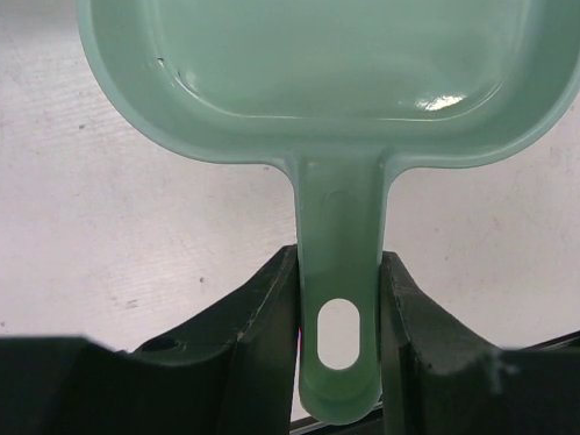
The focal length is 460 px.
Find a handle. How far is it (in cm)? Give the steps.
Pixel: (341, 191)
Endpoints: (339, 156), (339, 423)
Apparent span = 423 - 156 = 267 px
Actual span ≈ 8.0 cm
Depth = focal length × actual span / apparent span = 460 × 8.0 / 267 = 13.8 cm
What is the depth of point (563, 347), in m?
0.427
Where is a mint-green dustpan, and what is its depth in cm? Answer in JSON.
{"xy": [346, 56], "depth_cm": 15.4}
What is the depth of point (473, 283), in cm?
39.1
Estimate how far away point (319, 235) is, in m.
0.133
